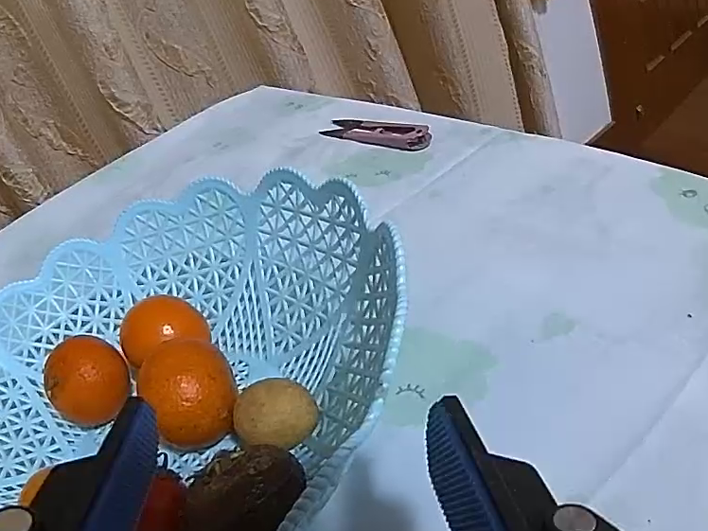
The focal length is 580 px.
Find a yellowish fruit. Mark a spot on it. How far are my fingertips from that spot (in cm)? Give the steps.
Where the fingertips would meet: at (291, 424), depth: about 12.9 cm
Yellowish fruit: at (277, 411), depth: about 17.8 cm
Forward = object depth - fingertip depth = 17.8 - 12.9 = 4.9 cm
Right of the fingertips: about -0.4 cm
Down from the fingertips: about 0.9 cm
Straight-line distance = sqrt(forward^2 + right^2 + down^2) = sqrt(4.9^2 + (-0.4)^2 + 0.9^2) = 5.0 cm
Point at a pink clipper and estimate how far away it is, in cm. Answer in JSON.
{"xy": [380, 134], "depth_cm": 35.9}
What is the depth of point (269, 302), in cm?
24.1
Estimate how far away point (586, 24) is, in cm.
118.0
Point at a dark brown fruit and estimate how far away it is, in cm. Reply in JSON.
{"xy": [244, 501], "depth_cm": 14.5}
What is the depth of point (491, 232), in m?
0.242
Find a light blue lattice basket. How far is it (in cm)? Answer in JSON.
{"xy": [294, 250], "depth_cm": 23.2}
